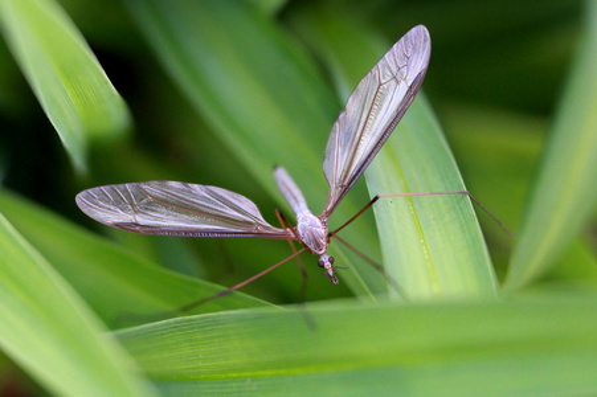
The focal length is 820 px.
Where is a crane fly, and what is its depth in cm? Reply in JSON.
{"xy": [241, 211], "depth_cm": 9.3}
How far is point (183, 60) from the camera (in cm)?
10.1
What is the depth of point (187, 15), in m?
0.105
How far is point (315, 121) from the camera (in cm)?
9.9
